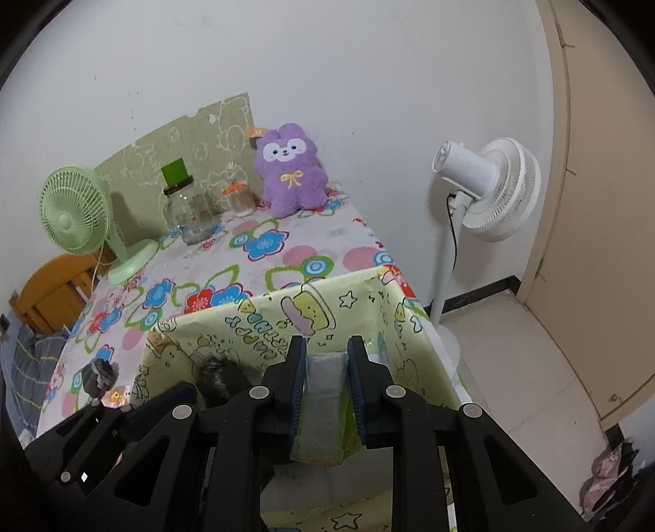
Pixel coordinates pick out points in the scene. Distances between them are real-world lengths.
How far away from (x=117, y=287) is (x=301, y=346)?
1.917 feet

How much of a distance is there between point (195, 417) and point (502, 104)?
0.952m

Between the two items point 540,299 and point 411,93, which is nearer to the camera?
point 411,93

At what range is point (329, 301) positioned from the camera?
0.178m

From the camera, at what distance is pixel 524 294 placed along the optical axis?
3.227 ft

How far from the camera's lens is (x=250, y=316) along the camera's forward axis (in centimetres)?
17.5

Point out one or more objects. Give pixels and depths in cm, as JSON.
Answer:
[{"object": "box", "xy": [246, 323], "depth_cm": 17.7}, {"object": "tissue pack", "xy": [326, 393], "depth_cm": 10.2}]

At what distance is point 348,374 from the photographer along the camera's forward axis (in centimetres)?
10.9

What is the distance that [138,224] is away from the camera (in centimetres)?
56.1

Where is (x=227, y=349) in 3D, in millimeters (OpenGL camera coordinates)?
(-79, -56, -189)

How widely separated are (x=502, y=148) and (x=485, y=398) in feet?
2.822

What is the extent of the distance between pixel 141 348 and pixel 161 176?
0.454m

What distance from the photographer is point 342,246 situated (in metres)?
0.378

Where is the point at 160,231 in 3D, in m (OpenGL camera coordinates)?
(-0.466, 0.139, -0.595)

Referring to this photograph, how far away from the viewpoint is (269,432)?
2.53 inches

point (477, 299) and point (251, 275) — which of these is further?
point (477, 299)

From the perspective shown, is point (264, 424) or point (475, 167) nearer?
point (264, 424)

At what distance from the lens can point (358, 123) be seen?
532mm
